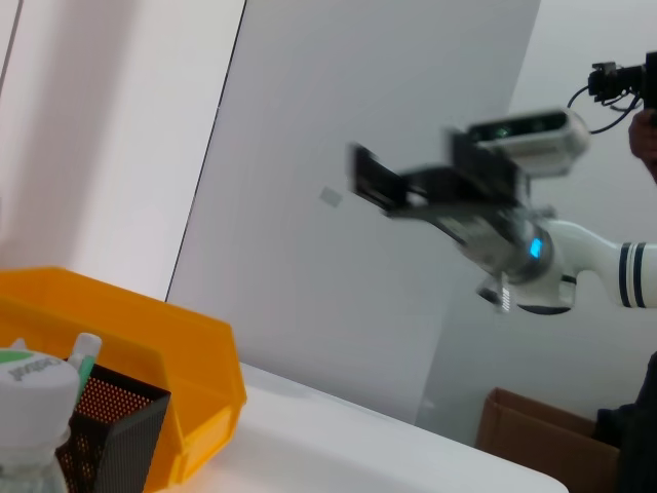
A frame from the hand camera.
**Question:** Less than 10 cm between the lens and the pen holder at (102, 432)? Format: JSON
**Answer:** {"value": false}

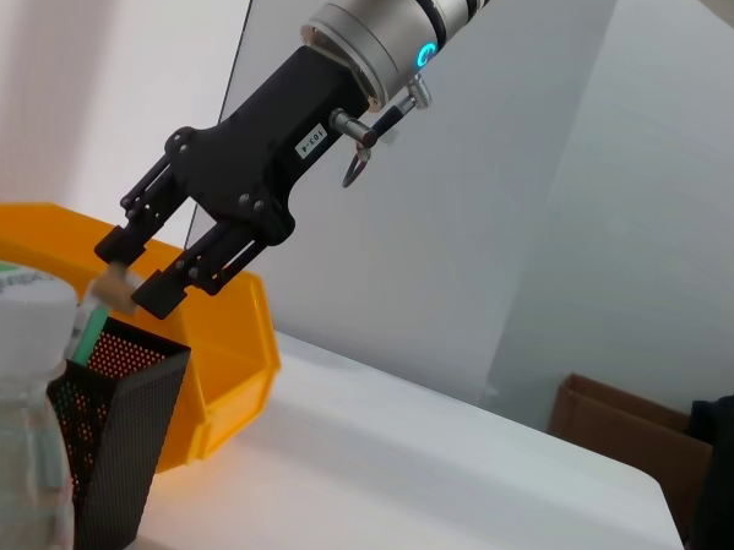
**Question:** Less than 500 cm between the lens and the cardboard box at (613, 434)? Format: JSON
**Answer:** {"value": true}

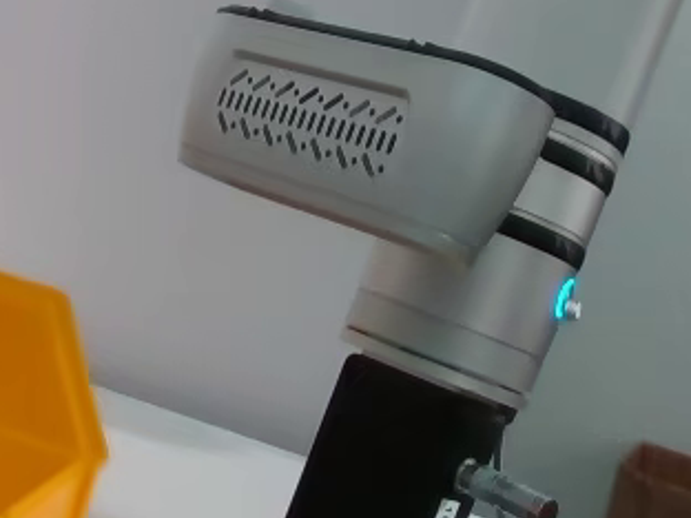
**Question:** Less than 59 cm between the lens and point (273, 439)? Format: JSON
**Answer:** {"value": false}

